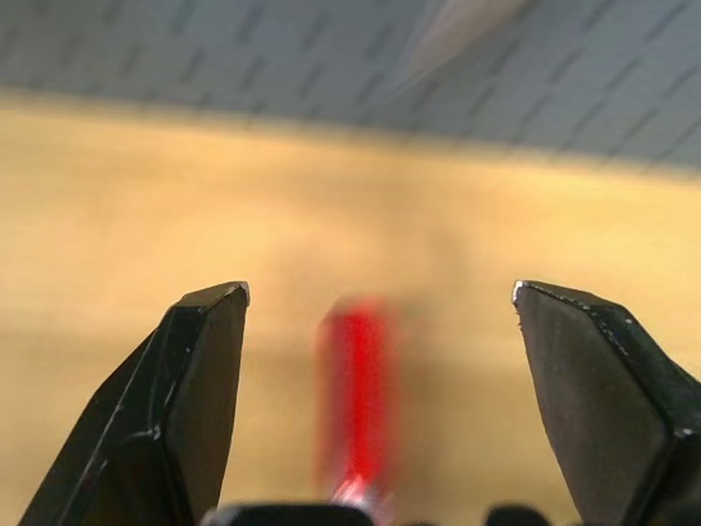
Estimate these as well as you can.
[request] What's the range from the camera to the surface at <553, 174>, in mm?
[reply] About 243 millimeters.
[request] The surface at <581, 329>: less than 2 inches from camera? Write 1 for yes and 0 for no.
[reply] 0
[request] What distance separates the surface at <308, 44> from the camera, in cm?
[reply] About 19.6 centimeters.
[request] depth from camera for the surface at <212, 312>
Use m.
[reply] About 0.081 meters.
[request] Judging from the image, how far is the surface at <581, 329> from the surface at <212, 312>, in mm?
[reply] About 59 millimeters.
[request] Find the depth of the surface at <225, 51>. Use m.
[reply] About 0.202 meters.
